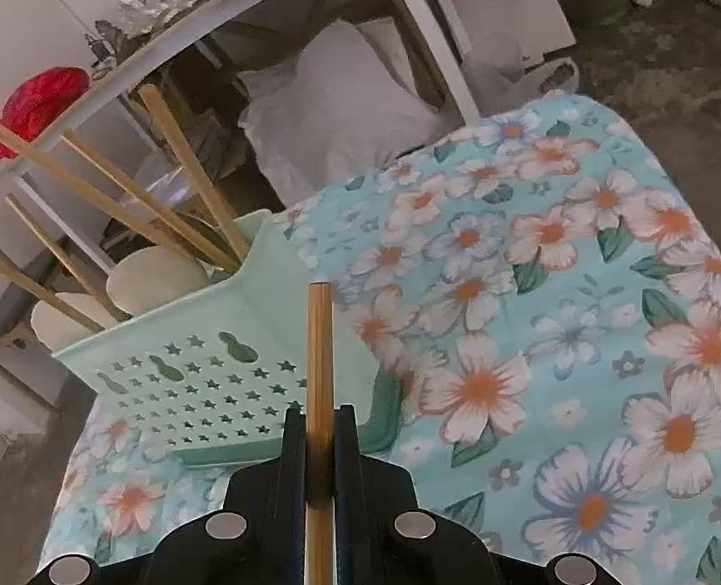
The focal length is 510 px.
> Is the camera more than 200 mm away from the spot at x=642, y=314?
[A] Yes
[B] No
[A] Yes
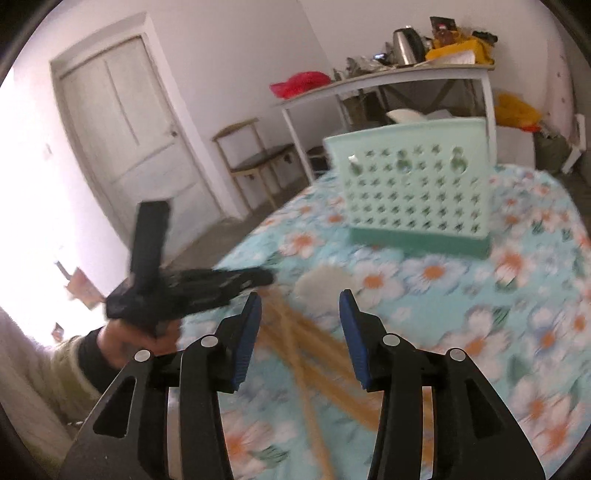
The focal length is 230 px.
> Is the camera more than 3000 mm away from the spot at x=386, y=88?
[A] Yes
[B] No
[B] No
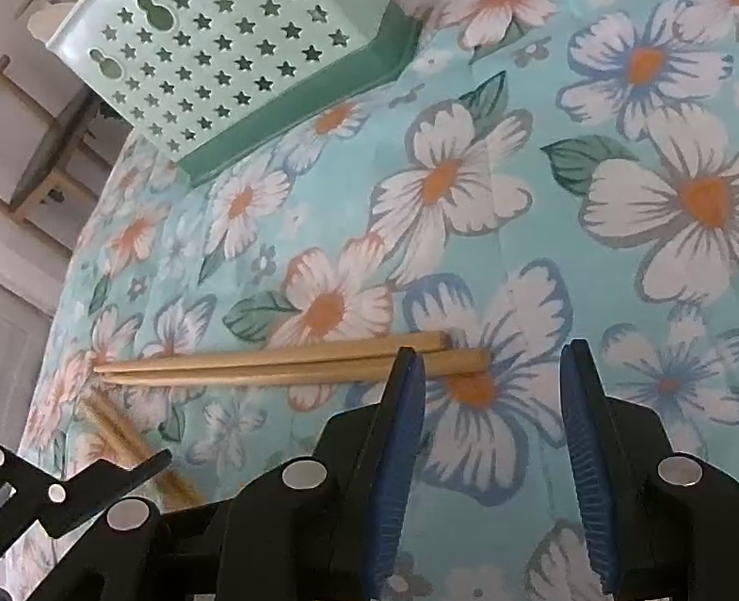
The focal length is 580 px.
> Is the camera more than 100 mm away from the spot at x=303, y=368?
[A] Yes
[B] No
[A] Yes
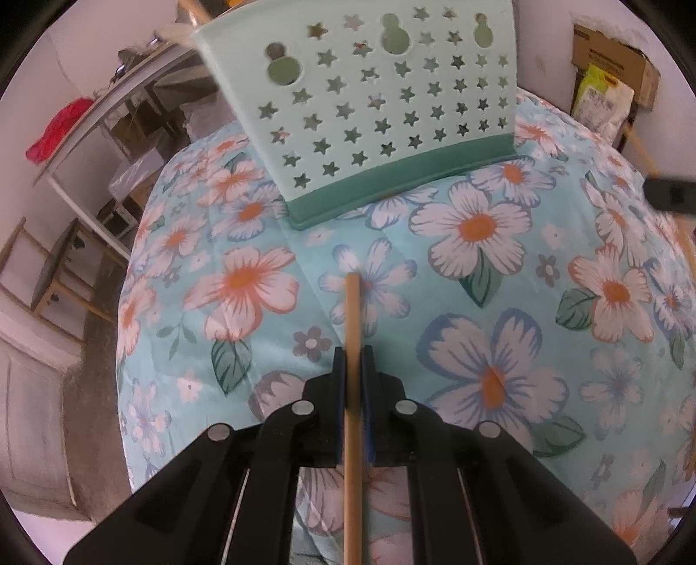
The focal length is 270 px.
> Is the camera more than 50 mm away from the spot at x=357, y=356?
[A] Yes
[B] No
[A] Yes
